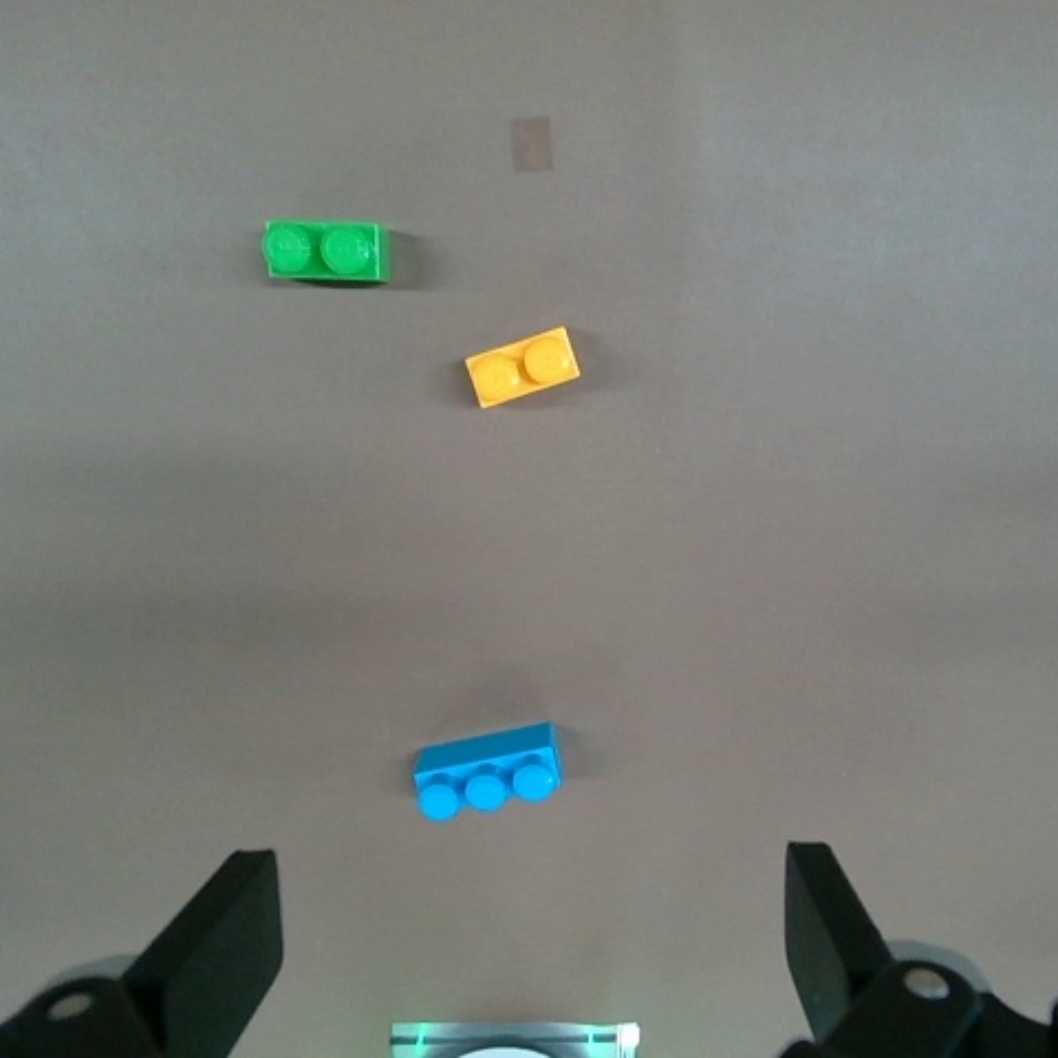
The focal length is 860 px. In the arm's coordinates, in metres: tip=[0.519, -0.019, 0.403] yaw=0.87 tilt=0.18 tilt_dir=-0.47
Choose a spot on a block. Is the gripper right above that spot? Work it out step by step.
Block: pixel (488, 770)
Where the gripper would land: (546, 469)
Error right in the picture ≈ -0.046 m
Error up in the picture ≈ -0.191 m
Picture right, in the arm's axes = (cos(yaw), sin(yaw)) = (cos(0.87), sin(0.87)) = (0.645, 0.764)
Picture up, in the arm's axes = (-sin(yaw), cos(yaw)) = (-0.764, 0.645)
Move = error right · picture right + error up · picture up = -0.046 · (0.645, 0.764) + (-0.191) · (-0.764, 0.645) = (0.116, -0.158) m
Goal = tip + move = (0.519, -0.019) + (0.116, -0.158) = (0.635, -0.177) m
Distance to move = √(0.116² + (-0.158)²) = 0.196 m
Lined up (within 0.02 m)? 0.196 ≥ 0.02, so no
